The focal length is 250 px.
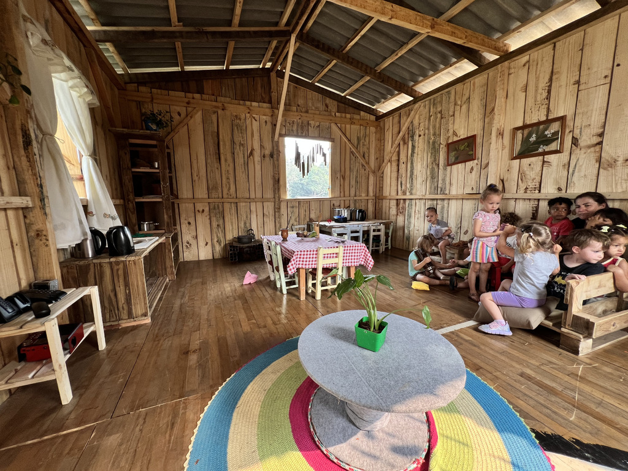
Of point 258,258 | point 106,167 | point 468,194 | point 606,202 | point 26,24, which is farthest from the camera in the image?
point 258,258

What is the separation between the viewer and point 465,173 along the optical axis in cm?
440

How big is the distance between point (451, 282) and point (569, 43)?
3203mm

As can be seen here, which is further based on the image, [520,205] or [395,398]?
[520,205]

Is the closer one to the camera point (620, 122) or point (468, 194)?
point (620, 122)

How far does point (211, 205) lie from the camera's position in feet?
16.9

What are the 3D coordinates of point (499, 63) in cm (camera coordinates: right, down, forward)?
(276, -256, 368)

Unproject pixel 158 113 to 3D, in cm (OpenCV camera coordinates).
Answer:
(-282, -221, 450)

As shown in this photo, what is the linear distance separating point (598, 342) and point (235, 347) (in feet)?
9.72

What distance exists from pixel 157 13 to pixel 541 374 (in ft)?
18.0

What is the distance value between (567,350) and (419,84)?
4884mm

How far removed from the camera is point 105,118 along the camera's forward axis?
11.3ft

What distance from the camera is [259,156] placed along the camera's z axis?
5.46m

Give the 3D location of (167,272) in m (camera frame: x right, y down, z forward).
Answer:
(-2.27, 0.57, 3.82)

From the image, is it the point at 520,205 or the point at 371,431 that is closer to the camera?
the point at 371,431

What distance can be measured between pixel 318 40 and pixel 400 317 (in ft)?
16.0

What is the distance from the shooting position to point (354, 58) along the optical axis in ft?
15.2

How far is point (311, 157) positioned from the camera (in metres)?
6.00

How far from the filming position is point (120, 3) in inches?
116

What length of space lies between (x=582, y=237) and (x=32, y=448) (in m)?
3.89

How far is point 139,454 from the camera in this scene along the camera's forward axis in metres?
1.19

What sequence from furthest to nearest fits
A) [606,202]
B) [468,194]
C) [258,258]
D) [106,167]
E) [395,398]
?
[258,258] → [468,194] → [106,167] → [606,202] → [395,398]

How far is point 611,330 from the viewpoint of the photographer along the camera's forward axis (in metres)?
1.96
